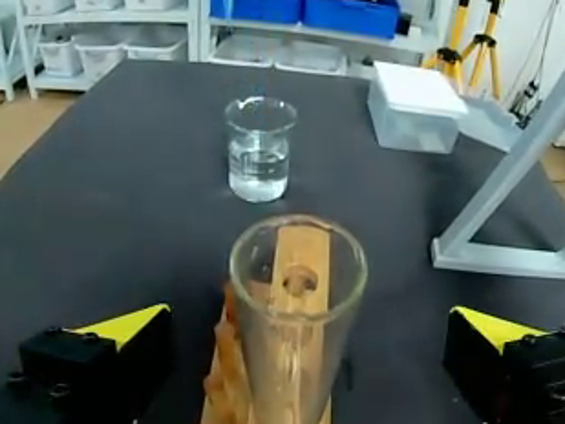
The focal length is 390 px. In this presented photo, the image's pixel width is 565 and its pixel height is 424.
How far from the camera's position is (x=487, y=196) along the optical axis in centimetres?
27.1

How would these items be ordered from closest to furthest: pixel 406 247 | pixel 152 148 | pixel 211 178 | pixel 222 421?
pixel 222 421 < pixel 406 247 < pixel 211 178 < pixel 152 148

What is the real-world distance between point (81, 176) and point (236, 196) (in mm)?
178

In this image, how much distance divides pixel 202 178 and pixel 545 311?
0.36 metres

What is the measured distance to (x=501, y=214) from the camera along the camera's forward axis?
380 mm

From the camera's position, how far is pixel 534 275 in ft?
1.02

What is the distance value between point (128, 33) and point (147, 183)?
6.425ft

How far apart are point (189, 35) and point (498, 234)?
172.8cm

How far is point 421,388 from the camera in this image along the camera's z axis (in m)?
0.24

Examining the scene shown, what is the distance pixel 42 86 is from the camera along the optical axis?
1.97 metres

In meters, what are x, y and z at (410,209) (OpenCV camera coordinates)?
(0.130, -0.002, 0.380)

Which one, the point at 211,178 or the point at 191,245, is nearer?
the point at 191,245

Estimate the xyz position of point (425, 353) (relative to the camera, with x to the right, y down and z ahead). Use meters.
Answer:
(0.104, 0.108, 0.261)

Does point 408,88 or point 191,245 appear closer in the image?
point 191,245

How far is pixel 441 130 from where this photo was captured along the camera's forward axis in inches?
17.26

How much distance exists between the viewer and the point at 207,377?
0.23m

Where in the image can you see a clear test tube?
[291,355]

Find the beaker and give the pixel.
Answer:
(264, 150)

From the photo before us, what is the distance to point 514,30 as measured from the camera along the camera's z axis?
184.8 cm
